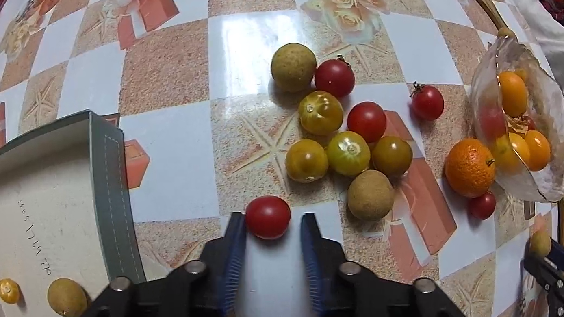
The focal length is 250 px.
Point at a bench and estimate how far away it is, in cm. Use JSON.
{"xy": [173, 73], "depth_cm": 14.7}
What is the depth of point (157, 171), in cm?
13.4
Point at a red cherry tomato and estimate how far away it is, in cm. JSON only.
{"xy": [268, 217], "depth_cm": 11.5}
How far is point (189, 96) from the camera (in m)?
0.144
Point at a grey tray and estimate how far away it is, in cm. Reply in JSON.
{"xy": [108, 187], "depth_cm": 10.9}
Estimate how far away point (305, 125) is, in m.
0.130
